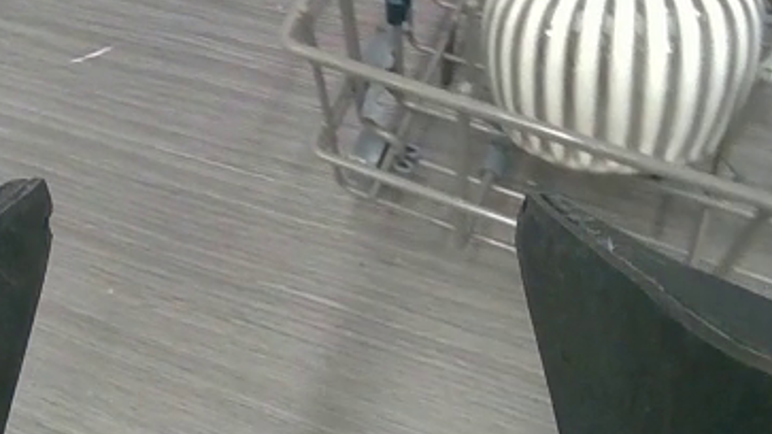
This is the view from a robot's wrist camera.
To keep clear of the striped mug, should the operator jog the gripper to the right or left, as seen in the camera image?
Answer:
Left
For a narrow frame that holds only half the photo, right or left, which half should go in so the striped mug is included?
Answer:
Right
